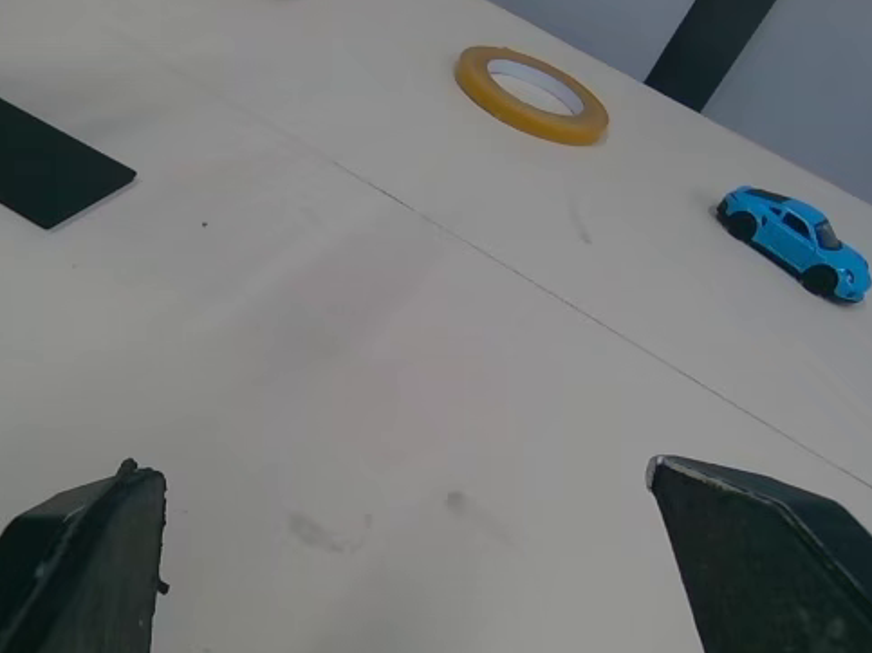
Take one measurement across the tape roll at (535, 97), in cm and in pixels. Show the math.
True size: about 11.2 cm
Edge pixels: (458, 59), (604, 132)
Size in the image = sqrt((604 - 458)^2 + (132 - 59)^2) = 163 px
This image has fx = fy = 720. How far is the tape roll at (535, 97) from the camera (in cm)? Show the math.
Depth = focal length * true size / size in the image = 720 * 11.2 / 163 = 49.5 cm
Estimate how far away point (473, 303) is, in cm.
31.4
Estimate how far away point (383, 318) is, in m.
0.286
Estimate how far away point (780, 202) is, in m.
0.448
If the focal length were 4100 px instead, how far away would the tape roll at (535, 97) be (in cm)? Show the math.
Depth = focal length * true size / size in the image = 4100 * 11.2 / 163 = 281.7 cm
